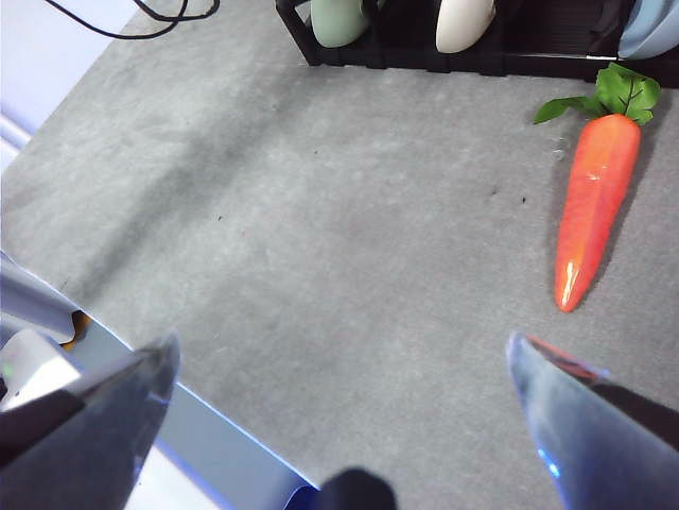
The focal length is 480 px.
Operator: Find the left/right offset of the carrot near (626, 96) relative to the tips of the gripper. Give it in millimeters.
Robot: Around 198 mm right.
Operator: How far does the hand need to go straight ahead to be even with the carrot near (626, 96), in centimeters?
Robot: Roughly 24.2 cm ahead of the tips.
